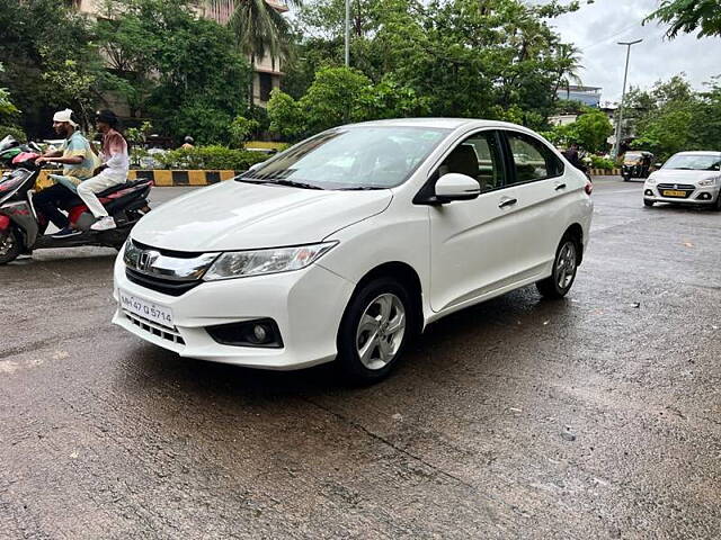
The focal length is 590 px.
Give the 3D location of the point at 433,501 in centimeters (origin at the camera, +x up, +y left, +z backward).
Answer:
(-94, -29, -237)

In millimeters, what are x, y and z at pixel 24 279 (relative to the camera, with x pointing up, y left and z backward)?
(-91, 3195, -5559)

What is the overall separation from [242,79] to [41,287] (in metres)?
26.0

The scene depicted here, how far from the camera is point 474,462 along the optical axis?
2664mm

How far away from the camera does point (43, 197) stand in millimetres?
6105

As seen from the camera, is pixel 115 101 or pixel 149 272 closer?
pixel 149 272

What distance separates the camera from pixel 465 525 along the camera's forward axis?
223 centimetres

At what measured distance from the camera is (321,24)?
34.2 metres

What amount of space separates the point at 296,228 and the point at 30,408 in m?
1.65

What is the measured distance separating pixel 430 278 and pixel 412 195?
530 mm

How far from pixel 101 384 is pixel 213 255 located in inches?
42.7

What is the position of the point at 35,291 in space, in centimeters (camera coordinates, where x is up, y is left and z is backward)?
(-19, 286, -516)

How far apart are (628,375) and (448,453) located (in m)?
1.68

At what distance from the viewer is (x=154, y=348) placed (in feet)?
12.6

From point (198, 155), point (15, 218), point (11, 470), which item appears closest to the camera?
point (11, 470)

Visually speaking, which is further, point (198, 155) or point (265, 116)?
point (265, 116)

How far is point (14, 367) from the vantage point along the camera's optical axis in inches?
138

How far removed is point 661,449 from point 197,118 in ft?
90.0

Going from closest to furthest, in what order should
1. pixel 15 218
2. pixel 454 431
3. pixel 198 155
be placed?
pixel 454 431, pixel 15 218, pixel 198 155

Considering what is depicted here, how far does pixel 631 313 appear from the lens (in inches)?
204

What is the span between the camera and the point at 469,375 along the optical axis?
366 centimetres

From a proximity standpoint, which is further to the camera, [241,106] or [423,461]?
[241,106]

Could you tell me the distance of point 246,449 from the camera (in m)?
2.70
